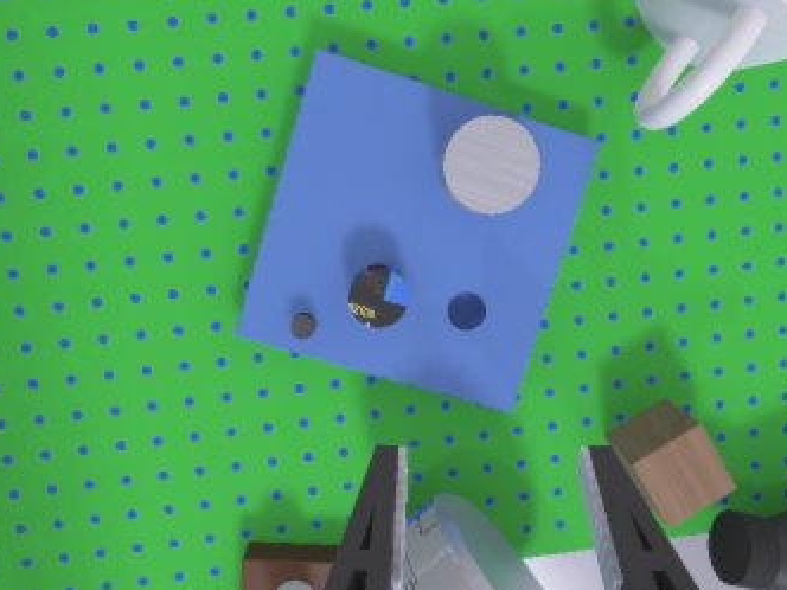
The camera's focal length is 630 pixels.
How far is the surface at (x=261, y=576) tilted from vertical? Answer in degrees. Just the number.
90
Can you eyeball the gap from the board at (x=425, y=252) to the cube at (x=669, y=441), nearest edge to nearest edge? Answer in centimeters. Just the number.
5
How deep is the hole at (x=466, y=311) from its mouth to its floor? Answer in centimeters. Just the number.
1
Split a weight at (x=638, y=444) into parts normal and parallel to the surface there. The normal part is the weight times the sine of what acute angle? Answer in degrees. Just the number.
1
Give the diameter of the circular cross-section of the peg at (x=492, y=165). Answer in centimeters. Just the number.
4
